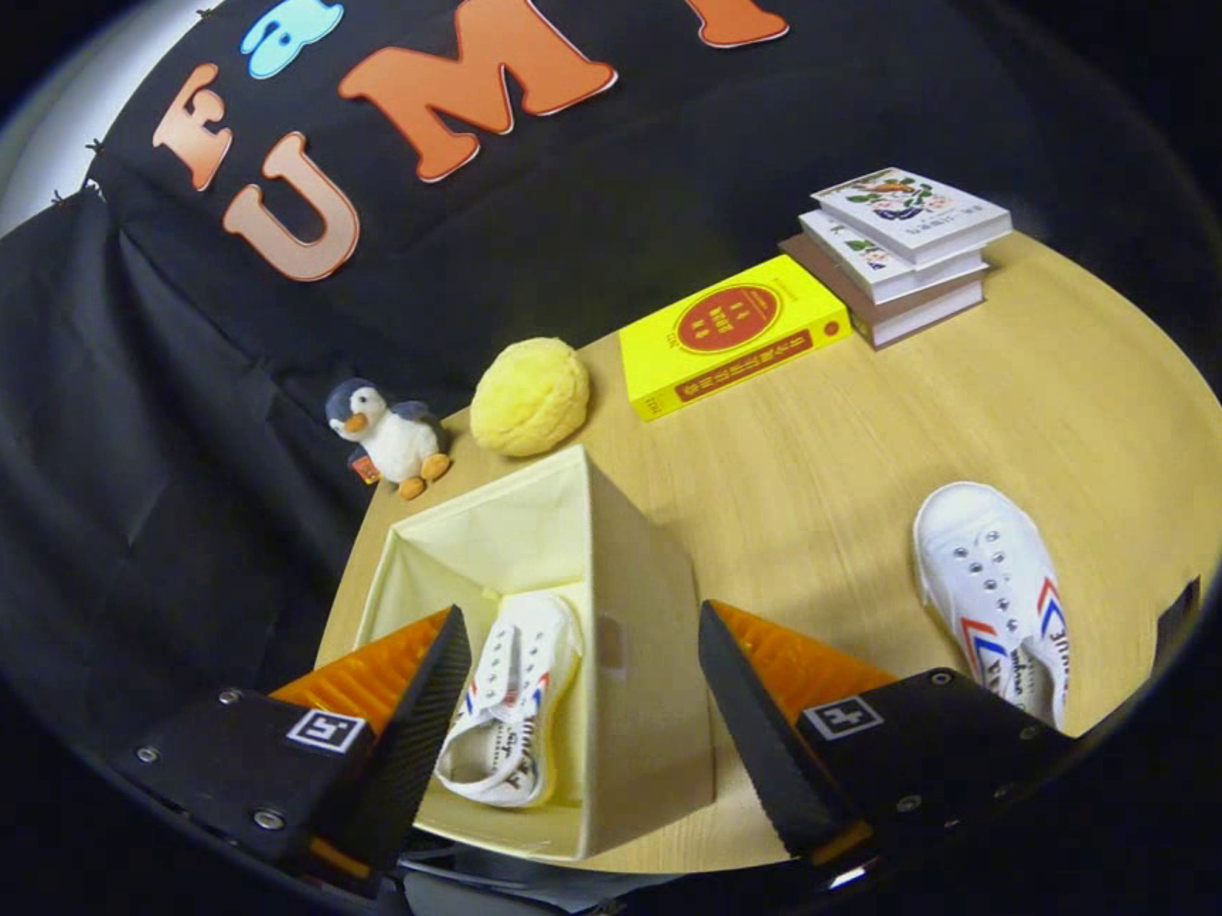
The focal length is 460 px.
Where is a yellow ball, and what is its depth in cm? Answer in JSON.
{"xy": [528, 395], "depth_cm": 52.0}
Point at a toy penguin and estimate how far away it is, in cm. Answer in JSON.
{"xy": [390, 436], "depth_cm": 64.7}
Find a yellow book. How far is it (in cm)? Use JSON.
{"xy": [731, 331], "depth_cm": 48.5}
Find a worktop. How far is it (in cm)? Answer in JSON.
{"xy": [830, 465], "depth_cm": 33.9}
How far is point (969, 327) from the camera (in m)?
0.336
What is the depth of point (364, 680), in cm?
8.8
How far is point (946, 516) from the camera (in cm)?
22.6
